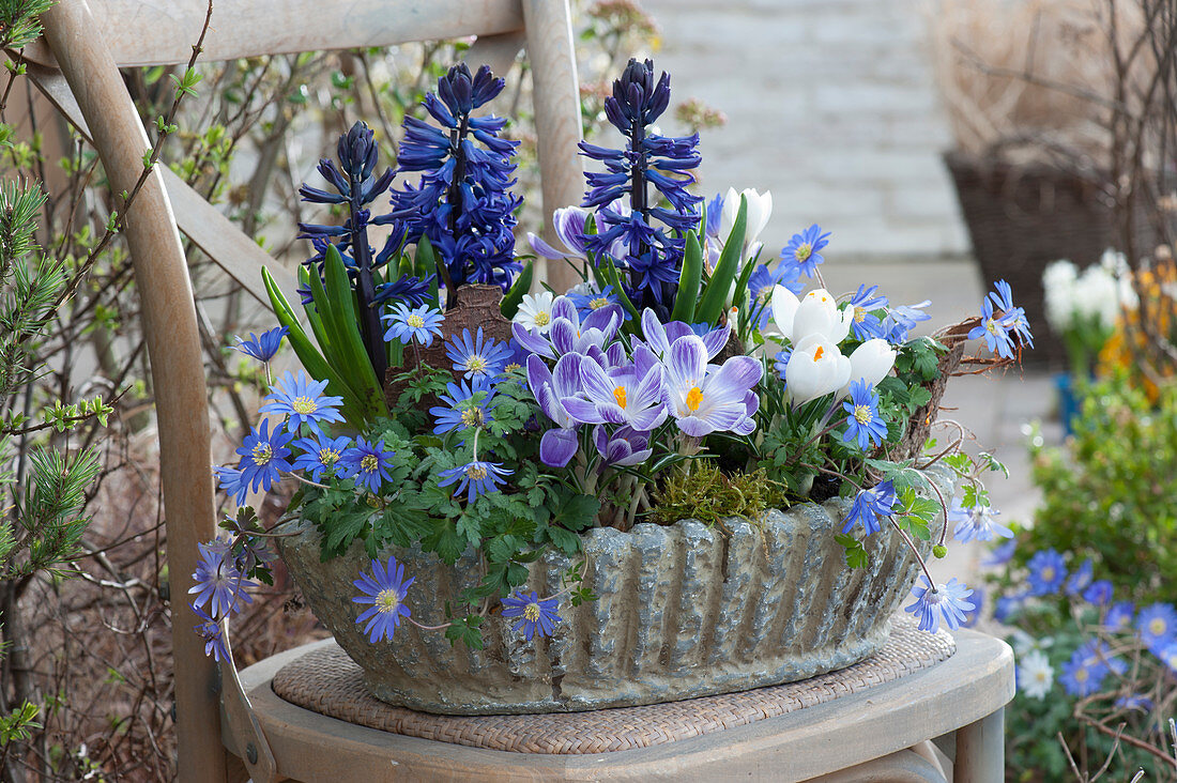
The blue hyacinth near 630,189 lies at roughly 98.3 centimetres from the camera.
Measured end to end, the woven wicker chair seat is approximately 39.0 centimetres.
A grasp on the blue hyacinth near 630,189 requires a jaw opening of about 6.6 centimetres.
